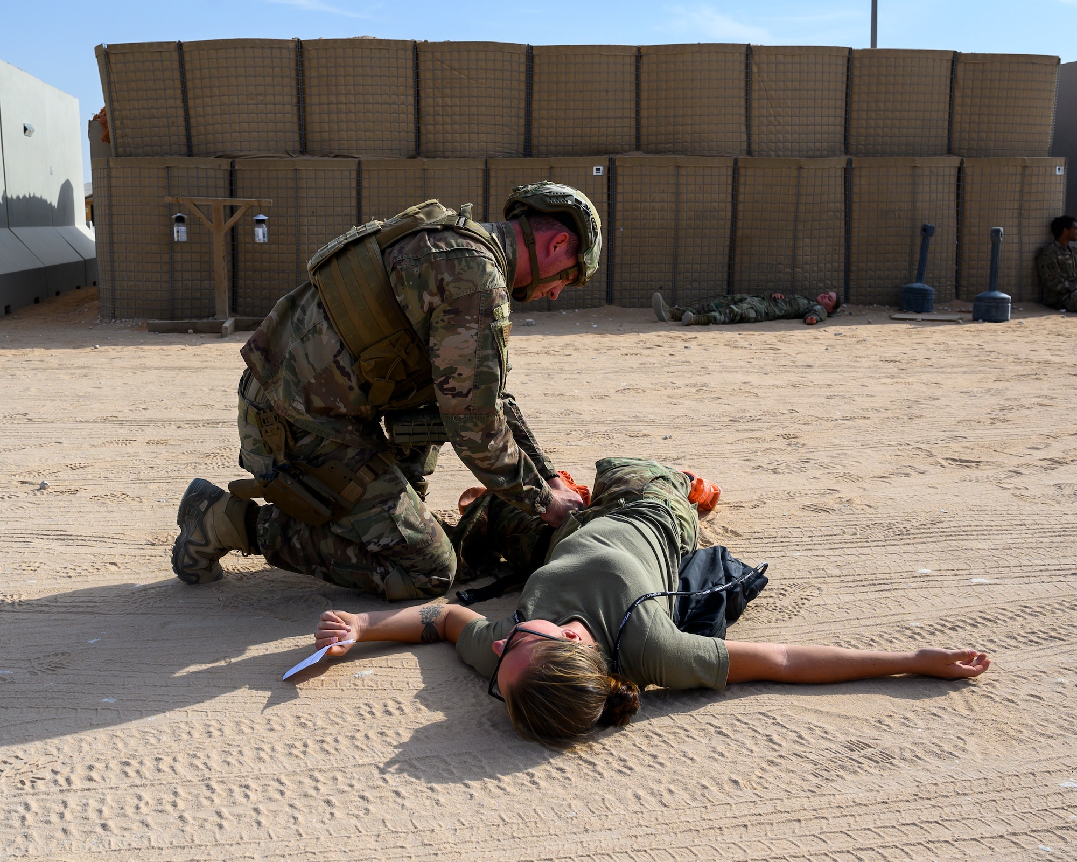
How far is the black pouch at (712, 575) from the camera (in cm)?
293.4
